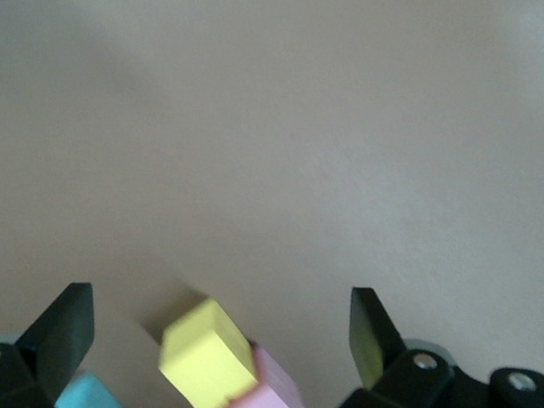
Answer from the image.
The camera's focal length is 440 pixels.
Is the gap between the fingertips and the yellow block located at (207, 359) smaller than 10 centimeters? (Y/N) -> N.
Would a move to the left bring the gripper in line with the pink block located at (277, 392)? (Y/N) -> N.
What's the camera's distance to the pink block located at (277, 392), in centimetres? Just the number. -> 39.6
Up or down relative to the camera picture to get the arm pointing at the pink block located at (277, 392)? -> down
